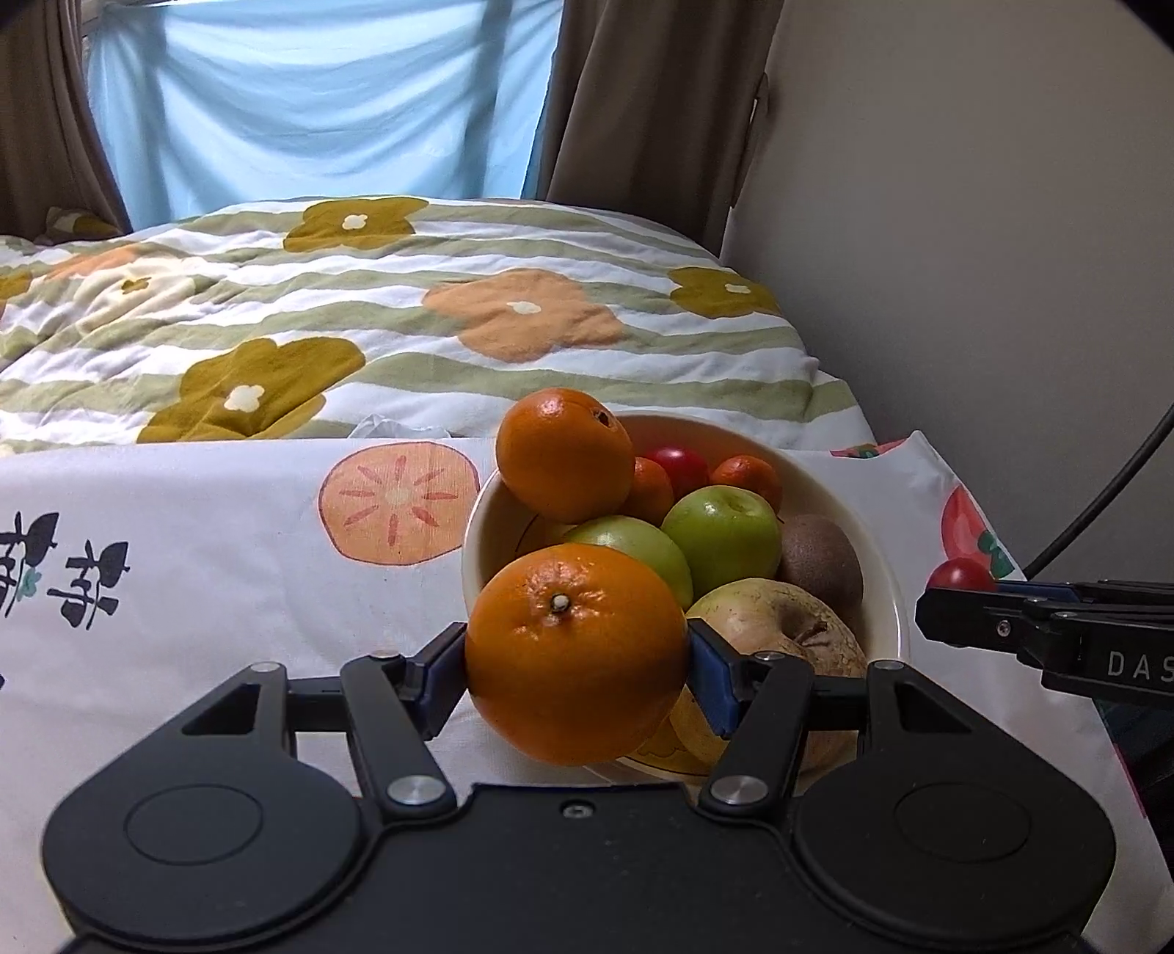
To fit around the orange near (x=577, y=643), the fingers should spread 5.4 cm.
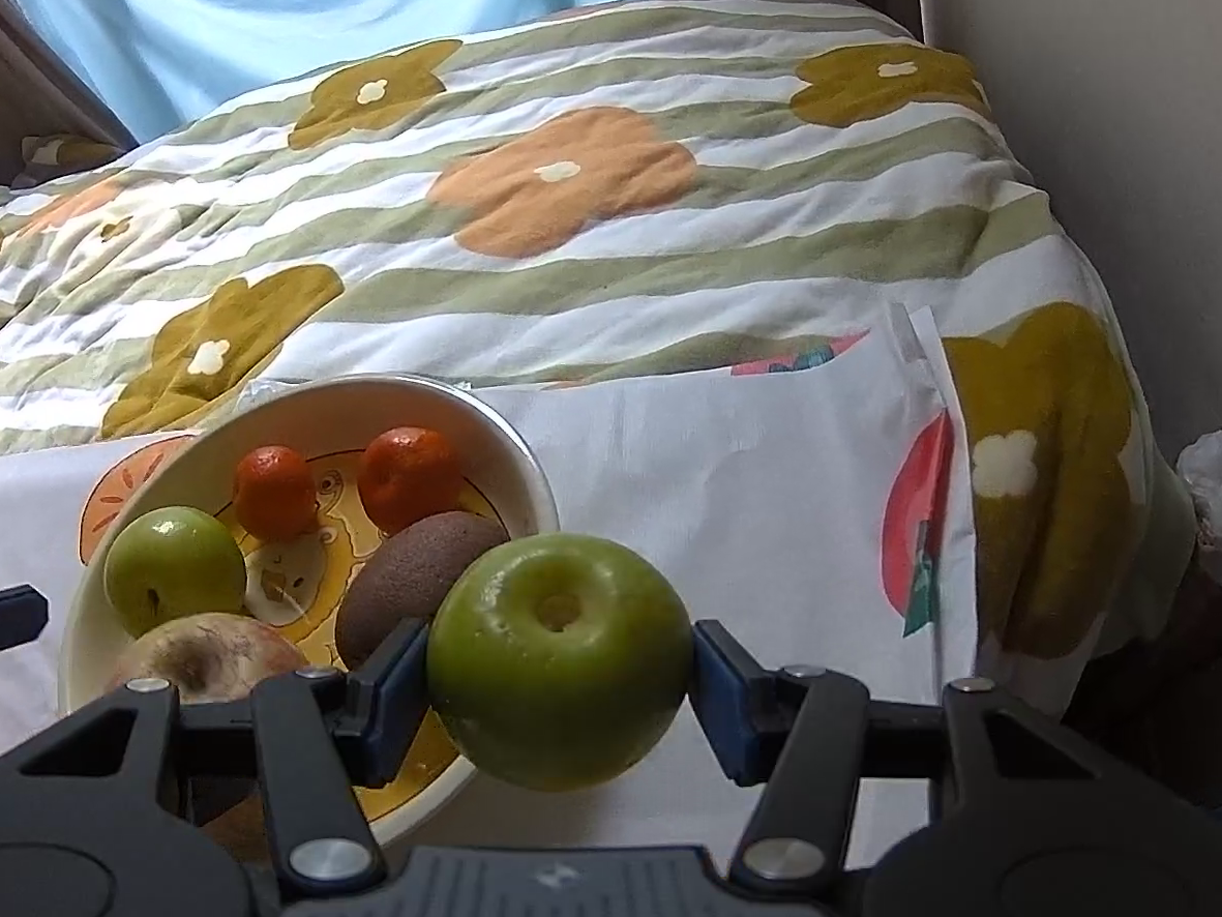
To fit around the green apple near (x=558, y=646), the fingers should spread 4.3 cm.
